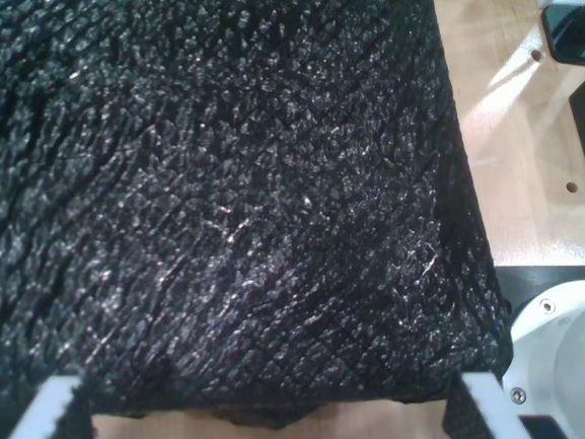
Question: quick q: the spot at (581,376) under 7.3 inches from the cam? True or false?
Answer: false

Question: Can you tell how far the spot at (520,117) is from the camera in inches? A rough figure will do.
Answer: 16 inches

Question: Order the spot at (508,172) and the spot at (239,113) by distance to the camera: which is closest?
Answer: the spot at (239,113)

